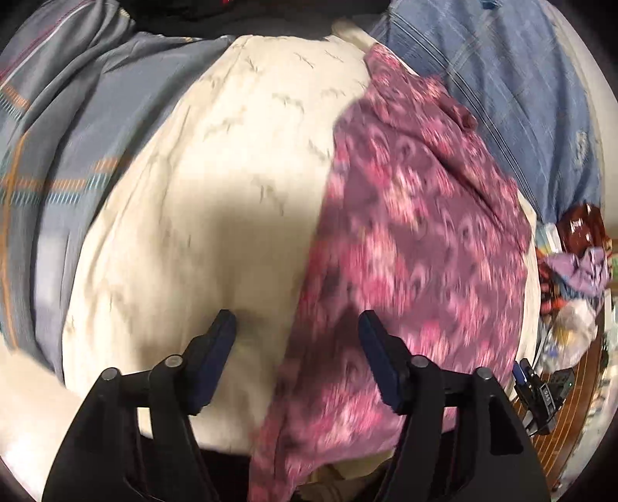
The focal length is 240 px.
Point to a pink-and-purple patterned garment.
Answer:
(417, 216)

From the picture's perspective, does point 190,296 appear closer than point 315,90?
Yes

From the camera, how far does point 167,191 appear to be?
0.365 ft

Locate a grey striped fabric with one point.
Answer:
[69,127]

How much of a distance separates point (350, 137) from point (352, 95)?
6.9 cm

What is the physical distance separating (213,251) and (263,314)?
0.136 feet

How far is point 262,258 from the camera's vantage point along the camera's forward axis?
0.410ft

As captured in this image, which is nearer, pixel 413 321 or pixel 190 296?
pixel 190 296

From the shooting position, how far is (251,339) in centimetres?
11.7

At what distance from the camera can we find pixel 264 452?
10.4cm

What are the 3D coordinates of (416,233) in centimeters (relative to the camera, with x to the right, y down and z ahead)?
(8.7, -1.5, 16.4)

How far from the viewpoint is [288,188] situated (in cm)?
13.6

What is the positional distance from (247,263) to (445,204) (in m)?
0.18

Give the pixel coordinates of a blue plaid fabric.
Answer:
(502, 89)

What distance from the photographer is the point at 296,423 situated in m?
0.12

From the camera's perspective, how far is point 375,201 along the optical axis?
15.1cm

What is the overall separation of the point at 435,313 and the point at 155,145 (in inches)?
9.00

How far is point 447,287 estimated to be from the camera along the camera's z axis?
0.569ft

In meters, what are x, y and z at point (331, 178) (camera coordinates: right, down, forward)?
(0.019, -0.048, 0.145)

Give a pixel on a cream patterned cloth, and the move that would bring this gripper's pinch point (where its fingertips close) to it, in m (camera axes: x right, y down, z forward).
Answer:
(216, 185), offset (-0.046, -0.072, -0.009)
